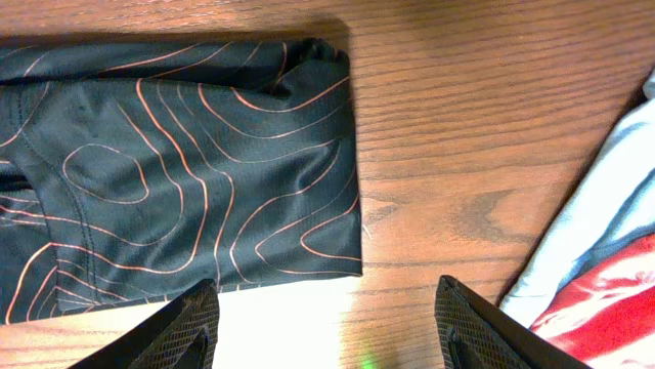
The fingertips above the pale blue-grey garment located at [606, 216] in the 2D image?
No.
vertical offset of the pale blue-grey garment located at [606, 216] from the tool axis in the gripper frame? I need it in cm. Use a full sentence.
For the arm to point straight at the pale blue-grey garment located at [606, 216], its up/down shift in the tool frame is 4.4 cm down.
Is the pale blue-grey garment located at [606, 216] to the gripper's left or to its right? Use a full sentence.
The pale blue-grey garment located at [606, 216] is positioned to the gripper's right.
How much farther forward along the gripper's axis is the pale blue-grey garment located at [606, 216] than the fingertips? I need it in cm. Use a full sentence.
The forward offset of the pale blue-grey garment located at [606, 216] from the gripper's fingertips along the gripper's pointing direction is 12.6 cm.
